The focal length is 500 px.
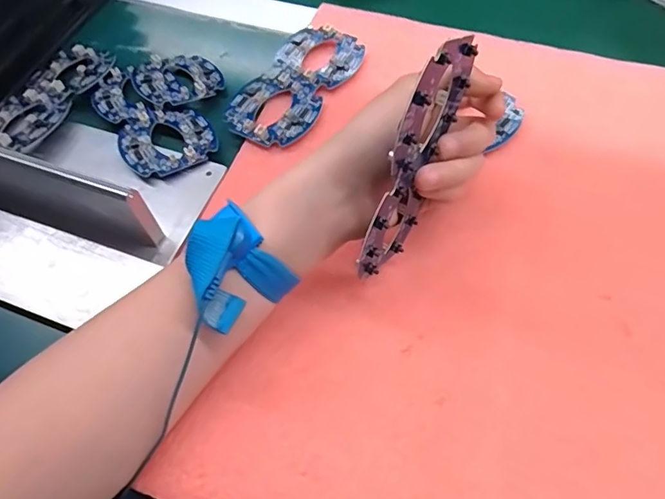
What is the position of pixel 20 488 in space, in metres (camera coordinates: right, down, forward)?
(-0.131, 0.100, 0.208)

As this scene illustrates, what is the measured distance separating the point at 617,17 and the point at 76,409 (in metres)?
0.602

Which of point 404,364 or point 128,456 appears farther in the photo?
point 404,364

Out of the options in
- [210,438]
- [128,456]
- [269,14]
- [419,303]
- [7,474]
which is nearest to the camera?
[7,474]

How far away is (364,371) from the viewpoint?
0.901 feet

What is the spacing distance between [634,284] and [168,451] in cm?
28.2

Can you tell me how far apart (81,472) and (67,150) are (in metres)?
0.237

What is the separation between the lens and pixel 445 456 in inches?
9.87

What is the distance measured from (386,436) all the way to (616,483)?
0.378 ft

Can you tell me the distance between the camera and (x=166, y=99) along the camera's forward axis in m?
0.375

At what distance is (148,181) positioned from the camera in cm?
34.7

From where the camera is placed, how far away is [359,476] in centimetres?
24.7

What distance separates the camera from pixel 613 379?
270 millimetres

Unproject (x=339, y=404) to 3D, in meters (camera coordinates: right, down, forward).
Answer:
(0.004, 0.083, 0.266)

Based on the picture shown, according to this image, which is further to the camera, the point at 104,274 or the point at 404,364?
the point at 104,274

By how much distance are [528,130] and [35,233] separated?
1.138 feet

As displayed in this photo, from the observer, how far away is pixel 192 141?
358mm

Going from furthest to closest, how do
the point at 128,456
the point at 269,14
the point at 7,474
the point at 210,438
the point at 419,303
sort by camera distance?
the point at 269,14
the point at 419,303
the point at 210,438
the point at 128,456
the point at 7,474

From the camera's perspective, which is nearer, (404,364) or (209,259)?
(209,259)

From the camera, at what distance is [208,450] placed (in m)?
0.257

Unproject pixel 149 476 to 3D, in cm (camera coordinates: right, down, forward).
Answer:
(-9.4, 11.6, 25.4)

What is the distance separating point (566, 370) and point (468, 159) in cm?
12.7

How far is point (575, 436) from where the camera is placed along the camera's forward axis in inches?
10.14
